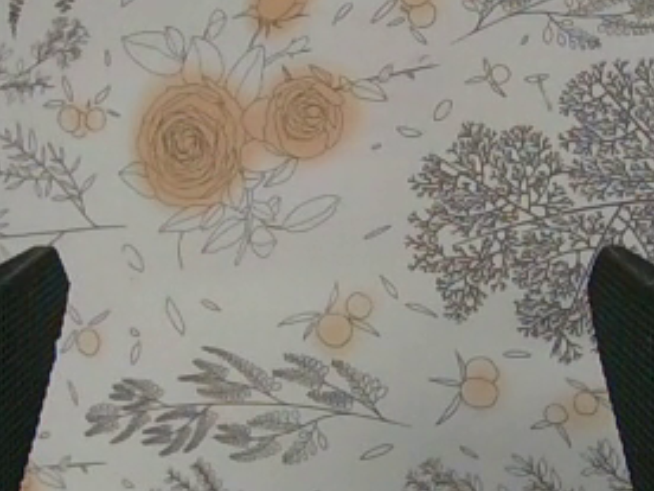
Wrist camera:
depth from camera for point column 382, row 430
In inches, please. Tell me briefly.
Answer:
11 inches from the camera.
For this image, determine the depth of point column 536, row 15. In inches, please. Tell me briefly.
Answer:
About 10 inches from the camera.
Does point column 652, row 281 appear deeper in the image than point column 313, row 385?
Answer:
no
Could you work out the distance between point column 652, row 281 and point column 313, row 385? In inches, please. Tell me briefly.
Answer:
7 inches or so.
